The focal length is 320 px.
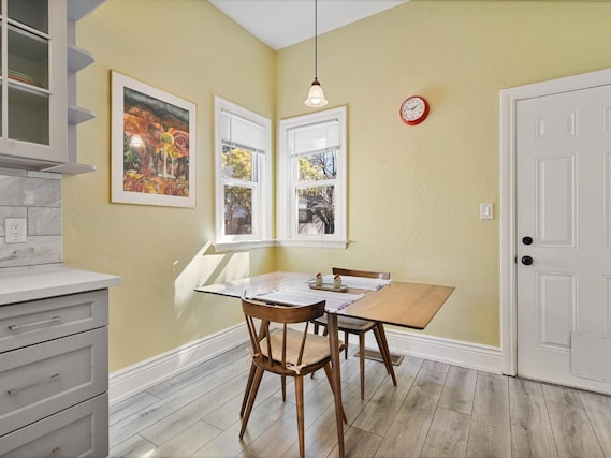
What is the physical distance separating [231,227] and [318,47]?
2027 millimetres

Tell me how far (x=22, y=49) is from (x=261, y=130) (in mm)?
2106

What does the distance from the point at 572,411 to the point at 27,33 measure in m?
3.55

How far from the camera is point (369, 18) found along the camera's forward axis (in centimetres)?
293

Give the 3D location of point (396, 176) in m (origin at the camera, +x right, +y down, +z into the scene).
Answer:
(0.82, -0.47, 2.81)

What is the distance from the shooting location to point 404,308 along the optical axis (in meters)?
1.59

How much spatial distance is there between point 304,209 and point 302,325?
123cm

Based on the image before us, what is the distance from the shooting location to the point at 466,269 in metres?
2.54

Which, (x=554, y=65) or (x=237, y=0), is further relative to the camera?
(x=237, y=0)

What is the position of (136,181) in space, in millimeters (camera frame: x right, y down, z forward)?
(-1157, -324, 2174)

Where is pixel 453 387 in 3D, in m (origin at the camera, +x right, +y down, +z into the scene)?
(1.04, 1.12, 2.22)

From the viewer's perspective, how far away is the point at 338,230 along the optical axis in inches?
124

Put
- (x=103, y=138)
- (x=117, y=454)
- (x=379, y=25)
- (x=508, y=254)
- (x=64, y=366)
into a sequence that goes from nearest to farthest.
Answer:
(x=64, y=366)
(x=117, y=454)
(x=103, y=138)
(x=508, y=254)
(x=379, y=25)

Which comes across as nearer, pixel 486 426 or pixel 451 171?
pixel 486 426

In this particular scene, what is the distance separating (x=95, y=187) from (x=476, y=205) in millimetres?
2706

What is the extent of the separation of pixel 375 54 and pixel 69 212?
2.74m

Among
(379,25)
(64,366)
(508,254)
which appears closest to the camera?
(64,366)

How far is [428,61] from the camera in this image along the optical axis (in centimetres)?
267

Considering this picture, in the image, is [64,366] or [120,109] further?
[120,109]

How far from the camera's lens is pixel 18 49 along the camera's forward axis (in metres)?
1.42

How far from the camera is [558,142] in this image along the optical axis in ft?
7.32

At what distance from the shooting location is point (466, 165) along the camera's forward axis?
2.53m

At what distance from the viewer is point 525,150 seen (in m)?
2.33
